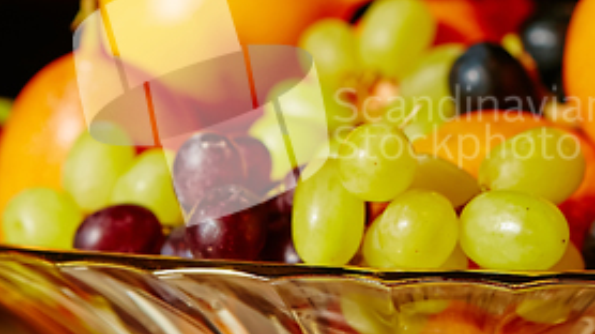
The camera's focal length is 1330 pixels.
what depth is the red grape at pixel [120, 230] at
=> 31 cm
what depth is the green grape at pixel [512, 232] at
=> 29 cm
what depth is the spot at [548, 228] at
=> 29 cm
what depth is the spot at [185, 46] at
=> 37 cm
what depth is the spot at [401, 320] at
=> 27 cm
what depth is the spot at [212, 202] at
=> 30 cm
